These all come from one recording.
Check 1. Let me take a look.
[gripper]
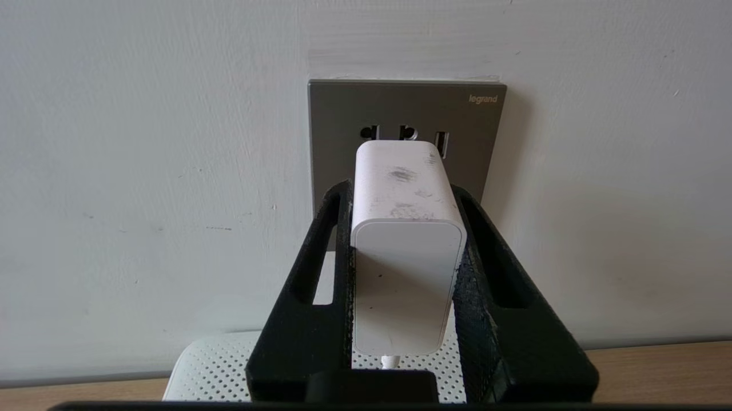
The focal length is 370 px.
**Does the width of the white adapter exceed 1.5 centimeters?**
Yes.

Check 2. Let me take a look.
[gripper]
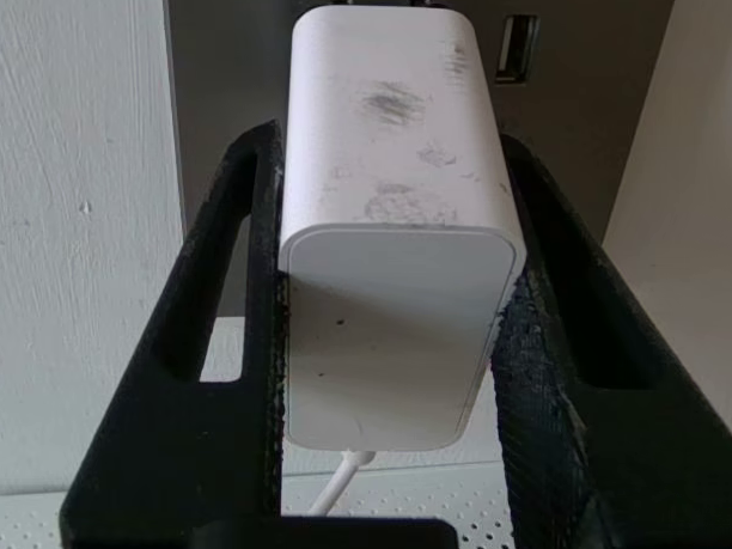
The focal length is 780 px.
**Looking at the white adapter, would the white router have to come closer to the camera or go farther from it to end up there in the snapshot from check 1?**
Closer.

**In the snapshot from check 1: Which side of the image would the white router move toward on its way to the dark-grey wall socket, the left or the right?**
Right.

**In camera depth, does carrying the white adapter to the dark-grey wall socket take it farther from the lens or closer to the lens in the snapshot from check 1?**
Farther.

